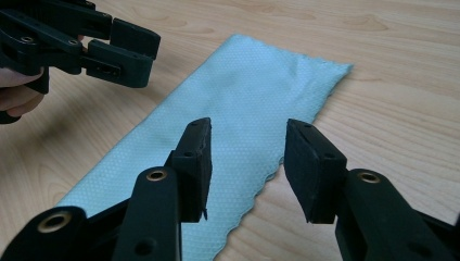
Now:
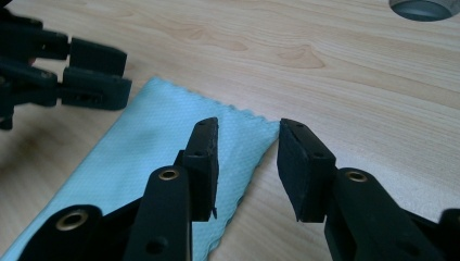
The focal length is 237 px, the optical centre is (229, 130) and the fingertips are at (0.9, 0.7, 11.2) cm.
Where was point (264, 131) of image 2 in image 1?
[335, 71]
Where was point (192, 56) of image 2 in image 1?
[265, 23]
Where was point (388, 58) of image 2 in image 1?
[450, 22]
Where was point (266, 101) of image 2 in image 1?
[334, 53]
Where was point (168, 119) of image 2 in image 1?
[247, 64]
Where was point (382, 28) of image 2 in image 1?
[443, 1]
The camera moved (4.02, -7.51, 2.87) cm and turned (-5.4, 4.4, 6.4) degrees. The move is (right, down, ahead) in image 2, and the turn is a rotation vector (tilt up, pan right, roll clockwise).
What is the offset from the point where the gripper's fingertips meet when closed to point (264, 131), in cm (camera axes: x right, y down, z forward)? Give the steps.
In image 1: (335, 71)
Lens distortion: small
Corrected for the turn = (335, 71) rotated by (5.4, -4.4, -6.4) degrees = (308, 38)
Disparity in y = 38 - 131 = -93 px
Pixels from centre = 38 - 130 = -92 px
Depth = (focal length * move down - pixels from centre * move ahead) / disparity = (237 * (-7.51) - (-92) * 2.87) / (-93) = (-1779.87 - (-264.04)) / (-93) = -1515.83 / (-93) = 16.3 cm
Right of the camera = (x - centre x) * depth / focal length = (264 - 229) * 16.3 / 237 = 2.4 cm
Down from the camera = (y - centre y) * depth / focal length = (131 - 130) * 16.3 / 237 = 0.1 cm
Offset = (right, down, depth) - fingertips = (2.4, 0.1, 16.3) - (0.9, 0.7, 11.2) = (1.5, -0.6, 5.1) cm
Is that point where the fingertips would close? no
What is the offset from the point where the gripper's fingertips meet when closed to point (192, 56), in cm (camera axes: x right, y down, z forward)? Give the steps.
In image 1: (265, 23)
Lens distortion: small
Corrected for the turn = (265, 23) rotated by (5.4, -4.4, -6.4) degrees = (234, -7)
Disparity in y = -7 - 56 = -63 px
Pixels from centre = -7 - 130 = -137 px
Depth = (focal length * move down - pixels from centre * move ahead) / disparity = (237 * (-7.51) - (-137) * 2.87) / (-63) = (-1779.87 - (-393.19)) / (-63) = -1386.68 / (-63) = 22.0 cm
Right of the camera = (x - centre x) * depth / focal length = (192 - 229) * 22.0 / 237 = -3.4 cm
Down from the camera = (y - centre y) * depth / focal length = (56 - 130) * 22.0 / 237 = -6.9 cm
Offset = (right, down, depth) - fingertips = (-3.4, -6.9, 22.0) - (0.9, 0.7, 11.2) = (-4.3, -7.6, 10.8) cm
Is that point where the fingertips would close? no
